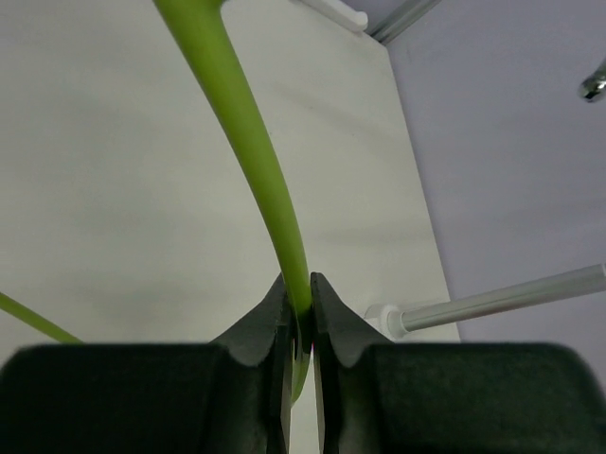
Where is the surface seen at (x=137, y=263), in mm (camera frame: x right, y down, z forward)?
(-138, 26, 301)

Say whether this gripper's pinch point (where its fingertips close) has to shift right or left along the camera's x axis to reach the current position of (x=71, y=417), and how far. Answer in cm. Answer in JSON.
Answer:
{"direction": "left", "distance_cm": 1.8}

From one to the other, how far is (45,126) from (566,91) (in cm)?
65.7

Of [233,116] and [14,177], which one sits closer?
[233,116]

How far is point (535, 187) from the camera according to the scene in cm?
56.7

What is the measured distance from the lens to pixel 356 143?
0.587 m

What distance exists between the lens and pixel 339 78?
612 mm

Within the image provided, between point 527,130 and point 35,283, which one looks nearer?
point 35,283

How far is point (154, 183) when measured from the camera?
13.13 inches

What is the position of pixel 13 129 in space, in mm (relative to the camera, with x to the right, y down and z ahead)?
(-216, -75, 270)

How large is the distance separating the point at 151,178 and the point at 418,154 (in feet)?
1.766

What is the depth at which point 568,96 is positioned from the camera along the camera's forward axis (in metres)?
0.543

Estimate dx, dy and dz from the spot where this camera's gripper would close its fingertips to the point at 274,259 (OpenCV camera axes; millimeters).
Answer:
(-33, 11, 252)

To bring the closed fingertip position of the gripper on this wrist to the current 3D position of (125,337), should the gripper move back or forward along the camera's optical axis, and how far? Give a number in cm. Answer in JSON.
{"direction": "forward", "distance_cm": 13.0}

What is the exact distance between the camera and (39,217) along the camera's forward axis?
26.4 centimetres

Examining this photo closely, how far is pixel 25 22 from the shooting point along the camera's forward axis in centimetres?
29.8

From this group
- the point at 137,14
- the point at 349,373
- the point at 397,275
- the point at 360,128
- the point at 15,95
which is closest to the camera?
the point at 349,373

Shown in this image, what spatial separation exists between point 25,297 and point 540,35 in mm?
737

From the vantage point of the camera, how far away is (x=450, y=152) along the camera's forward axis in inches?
26.47

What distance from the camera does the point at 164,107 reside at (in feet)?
1.195

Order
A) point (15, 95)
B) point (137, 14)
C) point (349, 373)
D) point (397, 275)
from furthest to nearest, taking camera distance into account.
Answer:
point (397, 275) > point (137, 14) > point (15, 95) > point (349, 373)

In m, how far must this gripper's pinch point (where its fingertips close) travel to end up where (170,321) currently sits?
0.199

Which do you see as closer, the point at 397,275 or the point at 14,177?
the point at 14,177

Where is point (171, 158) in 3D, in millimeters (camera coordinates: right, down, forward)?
(-129, -69, 353)

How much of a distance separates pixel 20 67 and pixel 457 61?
660mm

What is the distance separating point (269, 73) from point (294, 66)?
0.062 m

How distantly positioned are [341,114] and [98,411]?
0.592 metres
